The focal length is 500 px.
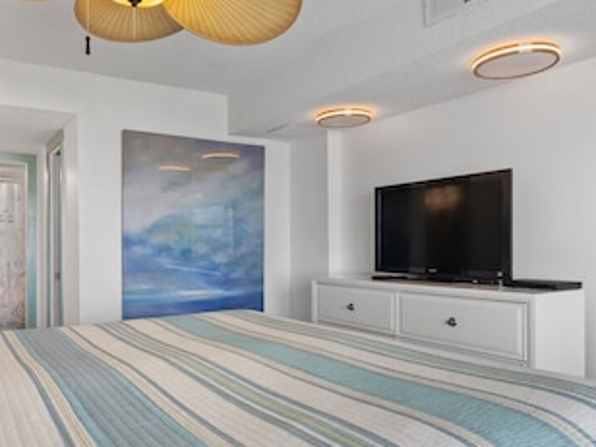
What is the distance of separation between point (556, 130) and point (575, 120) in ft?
0.35

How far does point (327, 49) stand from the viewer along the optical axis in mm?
3096

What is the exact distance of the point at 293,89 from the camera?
134 inches

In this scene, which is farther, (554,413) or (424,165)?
(424,165)

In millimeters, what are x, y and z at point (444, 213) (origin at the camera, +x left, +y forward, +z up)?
(-883, 3242, 56)

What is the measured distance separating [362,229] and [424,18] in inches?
73.4

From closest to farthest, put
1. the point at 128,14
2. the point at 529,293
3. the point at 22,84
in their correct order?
the point at 128,14 < the point at 529,293 < the point at 22,84

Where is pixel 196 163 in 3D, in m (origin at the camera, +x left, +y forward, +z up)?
(0.84, 3.93, 0.48)

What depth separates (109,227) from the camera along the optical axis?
3517mm

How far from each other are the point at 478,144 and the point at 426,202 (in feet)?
1.53

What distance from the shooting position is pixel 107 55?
3144 millimetres

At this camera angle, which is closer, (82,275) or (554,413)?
(554,413)

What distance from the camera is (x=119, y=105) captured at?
141 inches

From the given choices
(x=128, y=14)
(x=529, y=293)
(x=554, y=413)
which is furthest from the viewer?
(x=529, y=293)

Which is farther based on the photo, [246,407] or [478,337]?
[478,337]

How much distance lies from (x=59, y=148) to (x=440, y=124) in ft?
9.88

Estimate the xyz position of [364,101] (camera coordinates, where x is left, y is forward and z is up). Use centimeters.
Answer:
(-40, 328, 78)

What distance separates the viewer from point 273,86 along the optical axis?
3589 millimetres

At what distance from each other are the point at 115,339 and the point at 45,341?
0.25 m

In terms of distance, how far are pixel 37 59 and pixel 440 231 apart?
285cm

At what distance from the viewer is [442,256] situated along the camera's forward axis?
322 centimetres

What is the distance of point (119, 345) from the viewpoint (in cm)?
165

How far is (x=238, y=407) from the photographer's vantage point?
1035mm
